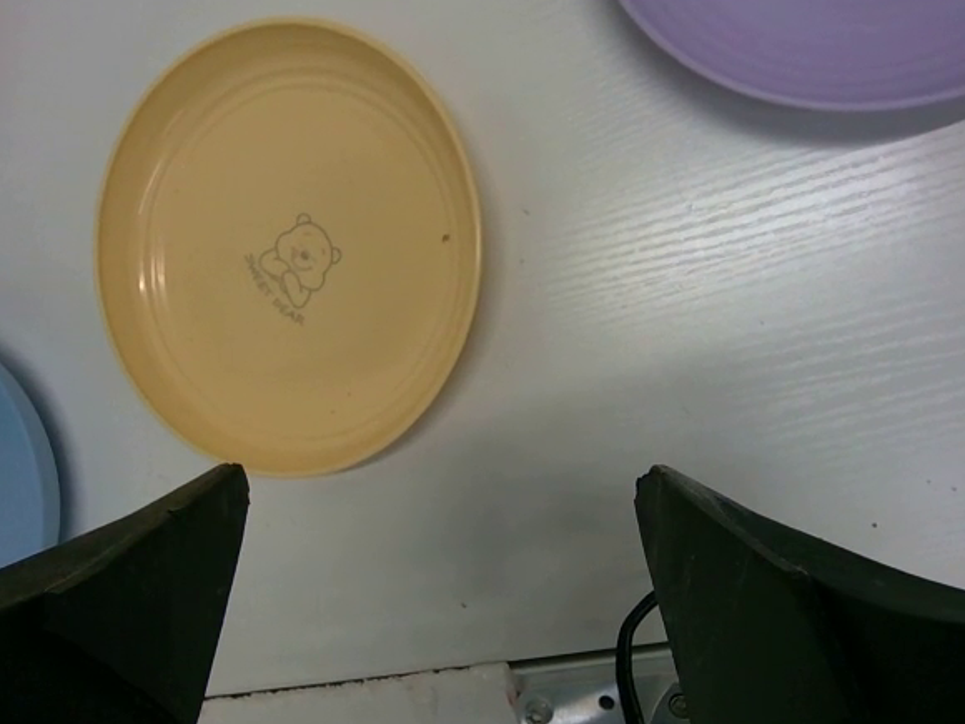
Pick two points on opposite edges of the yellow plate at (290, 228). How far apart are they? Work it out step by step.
Real size ~ 19.6 cm
Edge pixels: (288, 20), (288, 475)
Size in pixels = 475 - 20 = 455 px
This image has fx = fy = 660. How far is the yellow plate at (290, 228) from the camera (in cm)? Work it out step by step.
Depth = focal length * real size / size in pixels = 660 * 19.6 / 455 = 28.4 cm
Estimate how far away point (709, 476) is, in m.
0.256
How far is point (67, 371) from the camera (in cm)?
36.1
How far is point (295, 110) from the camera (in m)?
0.293
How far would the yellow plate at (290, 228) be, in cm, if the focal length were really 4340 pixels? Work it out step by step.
Depth = focal length * real size / size in pixels = 4340 * 19.6 / 455 = 187.0 cm
